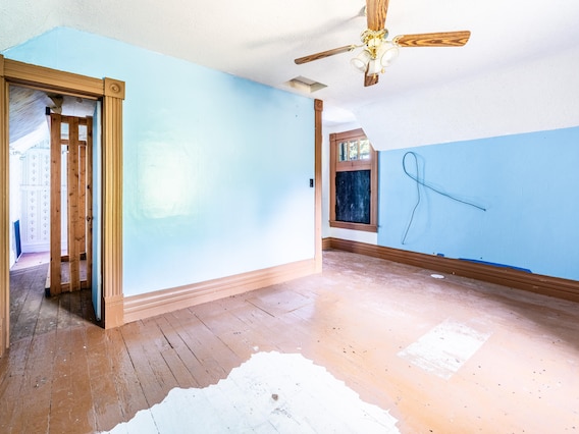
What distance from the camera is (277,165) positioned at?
3772mm

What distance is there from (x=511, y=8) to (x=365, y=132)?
2.90 meters

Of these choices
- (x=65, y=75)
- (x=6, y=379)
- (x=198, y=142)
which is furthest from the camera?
(x=198, y=142)

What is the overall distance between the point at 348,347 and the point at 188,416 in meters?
1.25

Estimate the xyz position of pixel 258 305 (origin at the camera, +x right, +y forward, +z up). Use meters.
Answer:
(-0.34, 3.08, -0.94)

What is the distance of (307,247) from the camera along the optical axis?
13.9ft

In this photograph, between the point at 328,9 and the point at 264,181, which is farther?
the point at 264,181

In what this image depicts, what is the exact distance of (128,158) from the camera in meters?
2.56

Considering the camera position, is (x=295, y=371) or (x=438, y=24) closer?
(x=295, y=371)

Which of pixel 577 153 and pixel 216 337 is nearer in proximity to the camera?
pixel 216 337

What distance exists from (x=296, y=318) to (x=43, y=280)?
3.59 metres

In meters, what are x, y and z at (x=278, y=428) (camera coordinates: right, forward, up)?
(-0.06, 1.46, -1.07)

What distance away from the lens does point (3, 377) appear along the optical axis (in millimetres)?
1778

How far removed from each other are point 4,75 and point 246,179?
2172 millimetres

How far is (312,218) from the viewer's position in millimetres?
4263

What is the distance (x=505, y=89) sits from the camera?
11.2 ft

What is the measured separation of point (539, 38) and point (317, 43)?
1.90 m

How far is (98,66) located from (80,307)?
2.37 metres

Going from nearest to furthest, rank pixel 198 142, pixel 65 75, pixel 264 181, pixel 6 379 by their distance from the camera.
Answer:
pixel 6 379, pixel 65 75, pixel 198 142, pixel 264 181

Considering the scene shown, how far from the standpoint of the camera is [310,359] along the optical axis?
2.09 metres

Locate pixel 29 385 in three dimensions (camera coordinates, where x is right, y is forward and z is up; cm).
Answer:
(-160, 171, -104)

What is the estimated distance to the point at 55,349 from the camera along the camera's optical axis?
2120 millimetres

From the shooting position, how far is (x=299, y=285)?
3.76 meters
